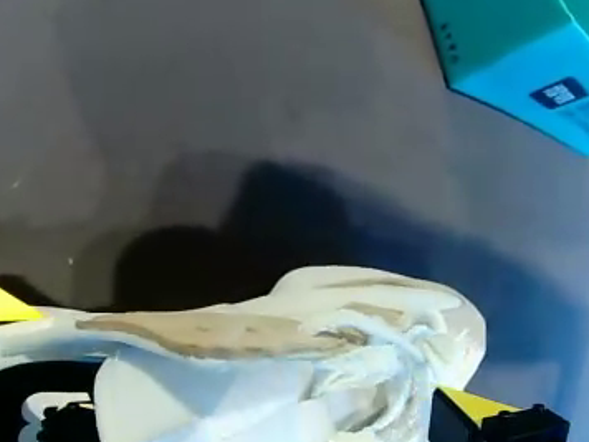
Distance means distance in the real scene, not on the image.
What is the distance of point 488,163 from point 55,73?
34.9 cm

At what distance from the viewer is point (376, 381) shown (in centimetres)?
10.9

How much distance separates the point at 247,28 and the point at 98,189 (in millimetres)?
144

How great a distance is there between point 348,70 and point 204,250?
0.165 meters

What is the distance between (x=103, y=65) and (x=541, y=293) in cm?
43.2

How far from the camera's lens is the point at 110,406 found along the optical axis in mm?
64

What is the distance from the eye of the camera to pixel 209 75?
19.8 centimetres

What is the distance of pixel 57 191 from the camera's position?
155 mm

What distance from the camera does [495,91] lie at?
0.277 m

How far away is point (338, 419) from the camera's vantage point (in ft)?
0.329

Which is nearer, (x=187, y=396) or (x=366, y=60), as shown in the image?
(x=187, y=396)

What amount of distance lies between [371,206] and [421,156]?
0.219 ft

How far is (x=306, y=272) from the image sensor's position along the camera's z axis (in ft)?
0.611

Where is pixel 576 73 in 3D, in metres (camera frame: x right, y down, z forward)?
(0.249, -0.144, 0.217)

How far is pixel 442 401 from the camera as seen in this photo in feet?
0.290

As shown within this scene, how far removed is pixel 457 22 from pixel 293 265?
269mm

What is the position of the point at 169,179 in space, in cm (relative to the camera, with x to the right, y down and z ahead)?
(-6.7, -2.4, 18.0)

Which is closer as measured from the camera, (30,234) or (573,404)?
(30,234)

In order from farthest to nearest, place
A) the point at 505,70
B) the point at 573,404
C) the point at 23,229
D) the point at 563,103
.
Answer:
1. the point at 573,404
2. the point at 563,103
3. the point at 505,70
4. the point at 23,229

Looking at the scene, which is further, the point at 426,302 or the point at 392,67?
the point at 392,67

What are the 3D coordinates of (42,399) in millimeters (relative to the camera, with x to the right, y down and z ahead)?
(-105, 68, 101)

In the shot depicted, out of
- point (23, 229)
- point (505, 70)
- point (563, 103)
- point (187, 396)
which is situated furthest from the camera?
point (563, 103)

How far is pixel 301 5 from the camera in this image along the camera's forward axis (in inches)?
9.31
